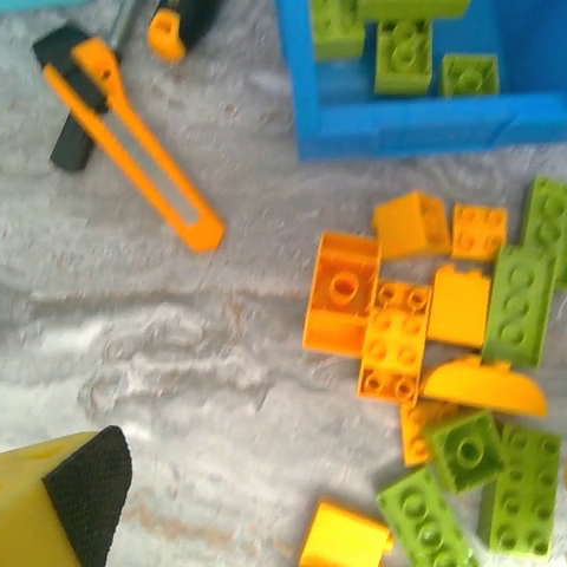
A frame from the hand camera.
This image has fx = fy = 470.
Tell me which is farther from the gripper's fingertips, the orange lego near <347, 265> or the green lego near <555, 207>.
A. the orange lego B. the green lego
B.

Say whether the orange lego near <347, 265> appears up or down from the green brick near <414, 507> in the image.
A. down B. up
B.

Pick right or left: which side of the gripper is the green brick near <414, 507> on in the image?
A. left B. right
B.

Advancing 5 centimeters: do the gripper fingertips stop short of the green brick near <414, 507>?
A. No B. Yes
B.

